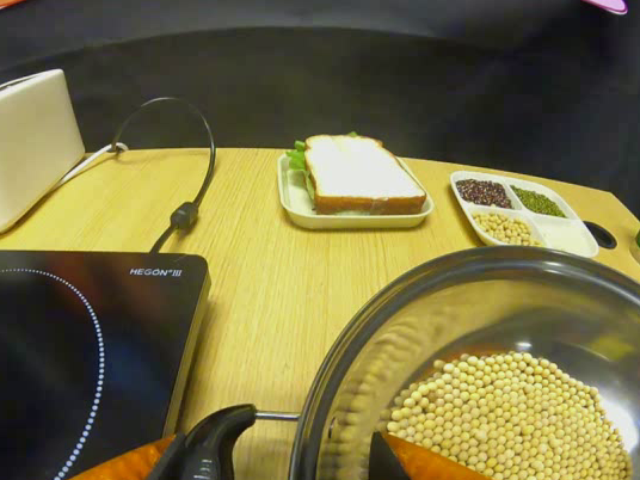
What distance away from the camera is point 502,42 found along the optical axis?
1.474 ft

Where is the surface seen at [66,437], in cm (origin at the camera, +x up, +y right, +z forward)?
(-9.2, -10.6, 11.3)

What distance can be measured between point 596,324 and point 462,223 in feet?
0.596

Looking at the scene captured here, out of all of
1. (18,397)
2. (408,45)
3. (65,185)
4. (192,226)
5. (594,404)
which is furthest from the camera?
(408,45)

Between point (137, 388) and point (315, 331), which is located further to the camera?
point (315, 331)

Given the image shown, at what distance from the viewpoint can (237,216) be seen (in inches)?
13.55

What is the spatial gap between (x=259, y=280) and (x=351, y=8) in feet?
1.407

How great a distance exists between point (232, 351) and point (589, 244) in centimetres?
35.4

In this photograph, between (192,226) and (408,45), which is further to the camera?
(408,45)

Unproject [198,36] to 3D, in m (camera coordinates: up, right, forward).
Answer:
(0.323, -0.156, 0.436)

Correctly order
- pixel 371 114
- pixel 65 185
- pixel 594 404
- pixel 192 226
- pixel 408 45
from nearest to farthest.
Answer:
pixel 594 404
pixel 192 226
pixel 65 185
pixel 408 45
pixel 371 114

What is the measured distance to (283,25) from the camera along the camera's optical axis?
17.30 inches

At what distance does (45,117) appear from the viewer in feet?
1.105

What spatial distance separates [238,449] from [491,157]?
1.929 ft

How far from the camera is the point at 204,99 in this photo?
19.53 inches

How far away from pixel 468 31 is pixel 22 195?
61.1 cm

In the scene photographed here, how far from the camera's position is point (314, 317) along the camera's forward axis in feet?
0.817

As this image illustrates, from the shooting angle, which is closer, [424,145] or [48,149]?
[48,149]

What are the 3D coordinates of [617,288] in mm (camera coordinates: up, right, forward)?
(-27, 189, 185)

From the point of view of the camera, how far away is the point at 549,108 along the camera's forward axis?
1.666 feet

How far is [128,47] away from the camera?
1.408ft

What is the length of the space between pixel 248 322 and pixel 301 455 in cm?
14.4

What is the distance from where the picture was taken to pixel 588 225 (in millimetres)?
375
